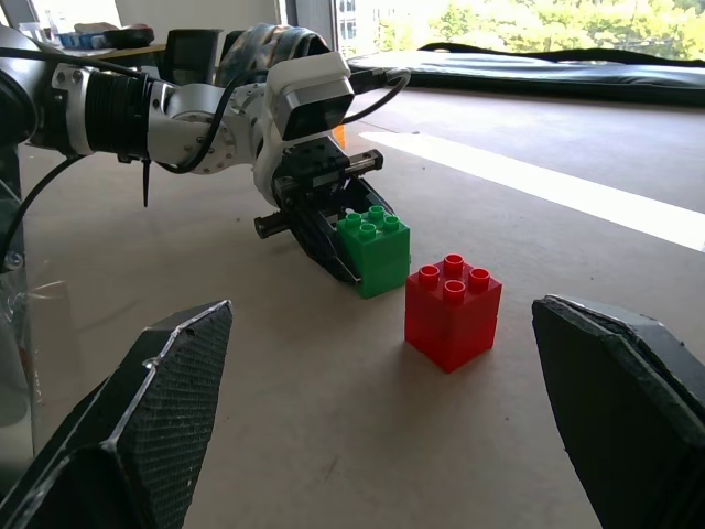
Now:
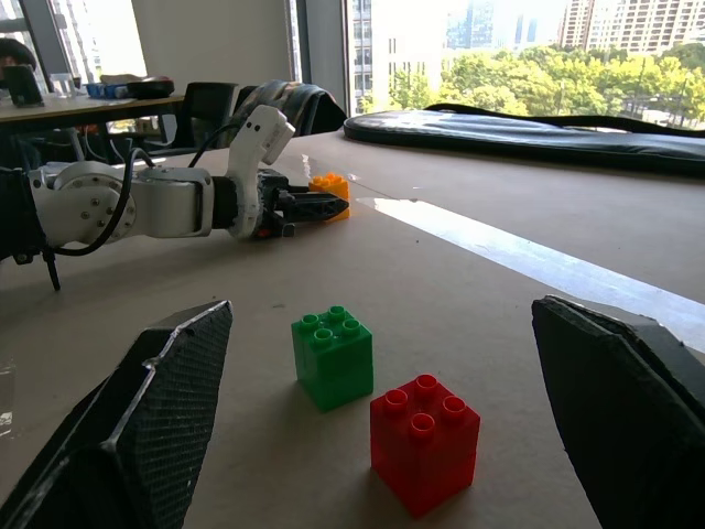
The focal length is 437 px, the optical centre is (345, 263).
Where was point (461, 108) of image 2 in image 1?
[454, 47]
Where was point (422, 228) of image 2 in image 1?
[427, 157]
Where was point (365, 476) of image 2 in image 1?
[399, 347]
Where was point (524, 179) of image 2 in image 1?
[521, 112]
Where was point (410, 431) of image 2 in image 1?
[444, 294]
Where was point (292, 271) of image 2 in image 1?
hidden
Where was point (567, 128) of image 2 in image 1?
[561, 62]
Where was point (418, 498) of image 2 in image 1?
[449, 354]
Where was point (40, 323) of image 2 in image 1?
[72, 246]
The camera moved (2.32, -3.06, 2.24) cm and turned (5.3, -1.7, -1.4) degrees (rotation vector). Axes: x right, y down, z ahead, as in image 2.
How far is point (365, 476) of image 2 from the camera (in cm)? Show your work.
Match in image 1: (399, 347)
Lens distortion: small
With the camera's turn undone = (399, 347) rotated by (-5.3, 1.7, 1.4) degrees = (411, 392)
Parallax in y = 392 − 476 = -84 px
Pixels from centre = 392 − 263 = 129 px
Depth = (focal length × move down − pixels from centre × move ahead) ÷ parallax = (437 × (-3.06) − 129 × 2.24) ÷ (-84) = (-1337.22 − 288.96) ÷ (-84) = -1626.18 ÷ (-84) = 19.4 cm
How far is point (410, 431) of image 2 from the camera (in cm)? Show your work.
Match in image 1: (444, 294)
Lens distortion: small
With the camera's turn undone = (444, 294) rotated by (-5.3, 1.7, 1.4) degrees = (458, 338)
Parallax in y = 338 − 431 = -93 px
Pixels from centre = 338 − 263 = 75 px
Depth = (focal length × move down − pixels from centre × move ahead) ÷ parallax = (437 × (-3.06) − 75 × 2.24) ÷ (-93) = (-1337.22 − 168) ÷ (-93) = -1505.22 ÷ (-93) = 16.2 cm
